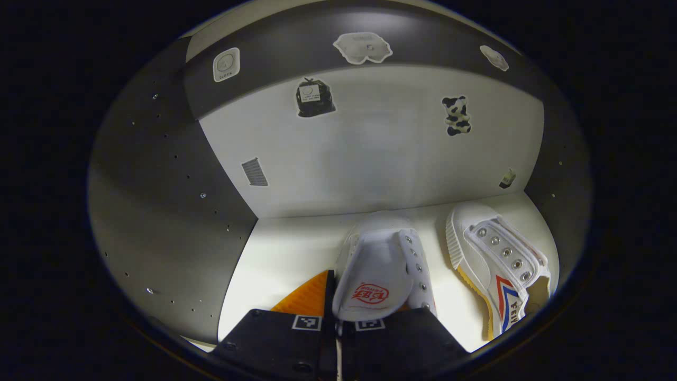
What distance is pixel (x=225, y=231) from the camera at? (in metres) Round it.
~0.19 metres

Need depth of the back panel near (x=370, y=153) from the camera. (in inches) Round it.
~7 inches

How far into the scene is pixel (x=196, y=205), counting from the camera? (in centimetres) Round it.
~14 centimetres

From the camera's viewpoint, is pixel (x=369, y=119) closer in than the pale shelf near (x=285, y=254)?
Yes

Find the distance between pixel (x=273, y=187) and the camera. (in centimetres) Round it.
~22 centimetres

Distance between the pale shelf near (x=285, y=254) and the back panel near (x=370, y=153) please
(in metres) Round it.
~0.18 metres

